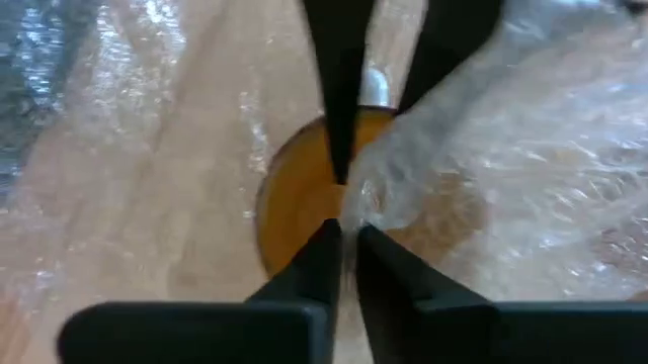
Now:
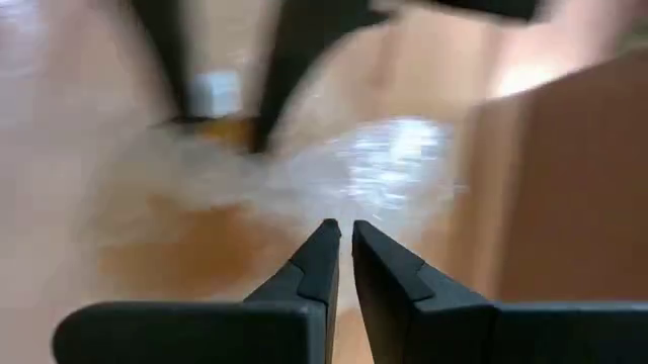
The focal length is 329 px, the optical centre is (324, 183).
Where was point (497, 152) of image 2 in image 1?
out of view
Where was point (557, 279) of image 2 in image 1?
out of view
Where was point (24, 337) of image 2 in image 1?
hidden
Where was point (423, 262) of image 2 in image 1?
on the gripper
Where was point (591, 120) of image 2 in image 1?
out of view
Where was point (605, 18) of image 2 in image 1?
out of view
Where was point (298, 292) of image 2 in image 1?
on the gripper
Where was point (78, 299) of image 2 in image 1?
hidden
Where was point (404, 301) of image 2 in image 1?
on the gripper
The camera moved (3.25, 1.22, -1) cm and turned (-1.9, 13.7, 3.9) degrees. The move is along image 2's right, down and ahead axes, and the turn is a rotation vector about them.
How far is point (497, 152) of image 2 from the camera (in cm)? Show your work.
Same point in image 1: out of view, so can't triangulate
Depth ≈ 29.2 cm
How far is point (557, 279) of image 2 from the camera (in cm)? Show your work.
Same point in image 1: out of view, so can't triangulate
Depth ≈ 23.7 cm
